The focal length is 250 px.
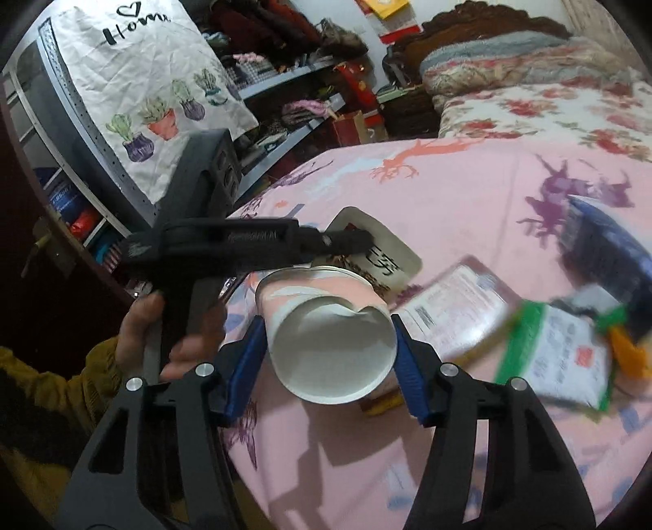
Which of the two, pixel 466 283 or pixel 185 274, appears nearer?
pixel 185 274

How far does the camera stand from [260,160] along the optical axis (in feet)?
3.584

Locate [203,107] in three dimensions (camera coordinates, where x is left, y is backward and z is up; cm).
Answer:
(45.7, -72.9, 58.1)

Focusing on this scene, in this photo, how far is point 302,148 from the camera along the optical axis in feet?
4.602

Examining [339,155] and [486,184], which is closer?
[486,184]

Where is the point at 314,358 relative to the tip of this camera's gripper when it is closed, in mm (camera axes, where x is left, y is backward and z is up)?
(6, 30, -3)

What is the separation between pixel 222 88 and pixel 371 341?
1.102 metres

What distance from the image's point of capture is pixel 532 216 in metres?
0.187

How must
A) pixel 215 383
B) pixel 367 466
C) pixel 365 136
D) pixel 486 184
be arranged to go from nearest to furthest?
pixel 215 383, pixel 367 466, pixel 486 184, pixel 365 136

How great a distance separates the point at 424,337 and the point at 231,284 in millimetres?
236

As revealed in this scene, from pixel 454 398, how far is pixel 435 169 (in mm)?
344

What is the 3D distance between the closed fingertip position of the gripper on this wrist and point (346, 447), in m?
0.082

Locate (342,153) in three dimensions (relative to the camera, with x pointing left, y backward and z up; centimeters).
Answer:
(-4.1, -57.1, 26.7)

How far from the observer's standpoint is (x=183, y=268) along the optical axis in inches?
4.89

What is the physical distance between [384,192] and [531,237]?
20.0cm

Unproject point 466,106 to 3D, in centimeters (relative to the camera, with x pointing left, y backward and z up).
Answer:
(-55.4, -73.2, 61.7)

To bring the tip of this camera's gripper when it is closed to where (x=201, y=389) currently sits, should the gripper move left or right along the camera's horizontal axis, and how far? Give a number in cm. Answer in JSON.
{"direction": "left", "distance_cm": 4.1}

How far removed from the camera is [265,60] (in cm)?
113.9

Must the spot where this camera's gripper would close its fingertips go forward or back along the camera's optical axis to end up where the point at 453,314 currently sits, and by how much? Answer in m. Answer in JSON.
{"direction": "forward", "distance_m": 0.040}

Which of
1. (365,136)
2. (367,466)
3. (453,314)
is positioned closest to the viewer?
(367,466)

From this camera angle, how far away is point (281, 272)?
5.29 inches

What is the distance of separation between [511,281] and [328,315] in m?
0.163

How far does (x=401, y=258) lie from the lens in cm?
17.3

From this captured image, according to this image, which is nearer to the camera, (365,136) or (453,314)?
(453,314)

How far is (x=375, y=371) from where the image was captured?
10.1 cm

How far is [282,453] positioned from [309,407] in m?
0.041

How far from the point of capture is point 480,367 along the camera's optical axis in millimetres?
129
